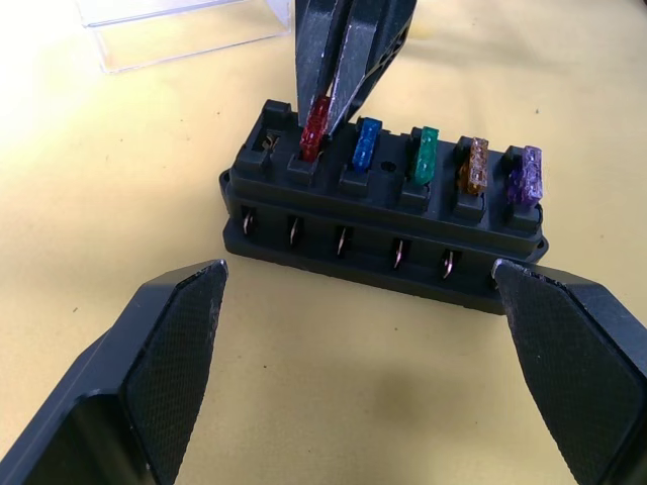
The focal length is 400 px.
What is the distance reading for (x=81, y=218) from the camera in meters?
0.14

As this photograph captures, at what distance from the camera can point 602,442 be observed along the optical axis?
0.06m

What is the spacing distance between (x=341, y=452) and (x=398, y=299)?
0.05 metres

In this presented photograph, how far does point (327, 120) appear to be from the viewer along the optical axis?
0.12 metres

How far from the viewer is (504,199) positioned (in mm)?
125

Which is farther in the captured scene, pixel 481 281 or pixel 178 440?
pixel 481 281

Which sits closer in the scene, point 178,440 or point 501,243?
point 178,440

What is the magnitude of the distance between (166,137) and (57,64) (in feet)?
0.25

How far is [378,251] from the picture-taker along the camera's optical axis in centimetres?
13.1

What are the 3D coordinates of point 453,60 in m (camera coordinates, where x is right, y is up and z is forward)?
(0.069, 0.097, 0.212)

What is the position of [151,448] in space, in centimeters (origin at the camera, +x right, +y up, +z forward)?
(-2.7, -3.3, 6.2)

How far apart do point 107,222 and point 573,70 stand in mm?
244

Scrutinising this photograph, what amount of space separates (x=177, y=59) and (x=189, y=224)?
0.329 ft

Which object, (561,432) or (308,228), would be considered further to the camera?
(308,228)

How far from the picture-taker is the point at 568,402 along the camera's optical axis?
7.2cm

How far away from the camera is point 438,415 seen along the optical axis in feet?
0.36

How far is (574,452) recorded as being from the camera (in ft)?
0.23

